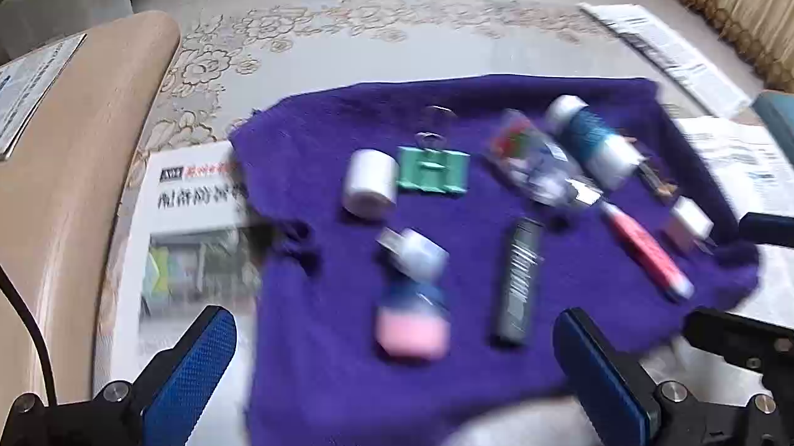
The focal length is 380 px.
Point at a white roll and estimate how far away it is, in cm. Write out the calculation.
Position in the image: (371, 177)
Opposite edges: (367, 219), (372, 149)
Apparent size = sqrt((372 - 367)**2 + (219 - 149)**2) = 70 px
Real size ~ 4.2 cm
Distance = focal length * real size / apparent size = 380 * 4.2 / 70 = 22.8 cm
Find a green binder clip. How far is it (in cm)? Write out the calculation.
Position in the image: (430, 169)
Opposite edges: (399, 147), (457, 151)
Apparent size = sqrt((457 - 399)**2 + (151 - 147)**2) = 58 px
Real size ~ 3.7 cm
Distance = focal length * real size / apparent size = 380 * 3.7 / 58 = 24.2 cm
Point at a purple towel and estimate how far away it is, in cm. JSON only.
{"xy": [337, 412], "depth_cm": 14.0}
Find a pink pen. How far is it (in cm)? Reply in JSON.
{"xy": [650, 256], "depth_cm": 21.2}
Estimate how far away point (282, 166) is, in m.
0.22
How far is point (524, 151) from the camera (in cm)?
23.4
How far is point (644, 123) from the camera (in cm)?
28.8
